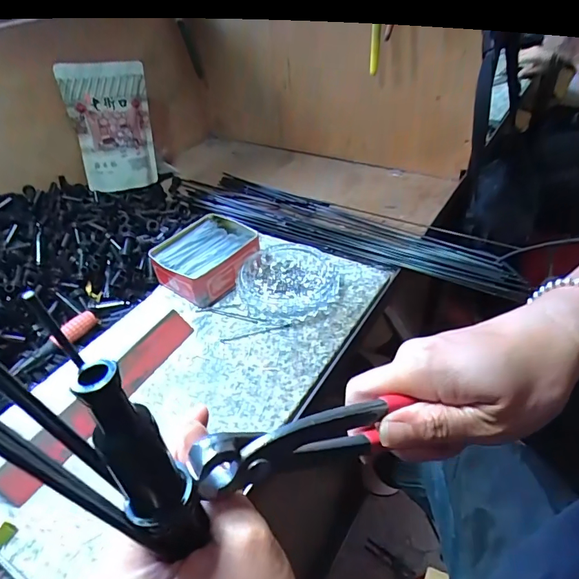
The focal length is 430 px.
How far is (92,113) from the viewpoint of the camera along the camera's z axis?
742 millimetres

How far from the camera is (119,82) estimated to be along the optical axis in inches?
29.88

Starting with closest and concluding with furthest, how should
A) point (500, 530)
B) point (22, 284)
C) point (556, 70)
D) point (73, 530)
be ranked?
point (73, 530) → point (500, 530) → point (22, 284) → point (556, 70)

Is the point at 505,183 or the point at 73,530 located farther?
the point at 505,183

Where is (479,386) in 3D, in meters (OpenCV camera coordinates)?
(0.089, 0.046, 0.200)

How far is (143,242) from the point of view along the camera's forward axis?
60.0 cm

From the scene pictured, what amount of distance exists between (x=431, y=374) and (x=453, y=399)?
16 millimetres

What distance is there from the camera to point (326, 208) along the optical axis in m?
0.732

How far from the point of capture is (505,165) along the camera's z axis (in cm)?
83.7

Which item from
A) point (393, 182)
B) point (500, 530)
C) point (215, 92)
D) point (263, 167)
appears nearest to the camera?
point (500, 530)

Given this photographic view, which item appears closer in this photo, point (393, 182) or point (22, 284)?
point (22, 284)

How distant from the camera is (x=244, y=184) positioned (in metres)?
0.826

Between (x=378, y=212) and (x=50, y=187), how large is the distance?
1.892 ft

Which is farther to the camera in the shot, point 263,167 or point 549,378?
point 263,167

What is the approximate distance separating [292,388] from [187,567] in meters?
0.288

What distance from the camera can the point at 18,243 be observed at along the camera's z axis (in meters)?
0.607

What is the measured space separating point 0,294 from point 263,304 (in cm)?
33.8

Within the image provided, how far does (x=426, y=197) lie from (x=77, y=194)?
0.620 m

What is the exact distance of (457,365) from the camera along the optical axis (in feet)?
0.670

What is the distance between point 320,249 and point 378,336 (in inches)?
29.25

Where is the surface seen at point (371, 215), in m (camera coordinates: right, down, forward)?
(0.135, -0.122, 0.704)

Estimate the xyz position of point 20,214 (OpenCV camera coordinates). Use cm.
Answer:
(-40.9, -11.3, 64.7)

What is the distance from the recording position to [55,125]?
0.743 metres
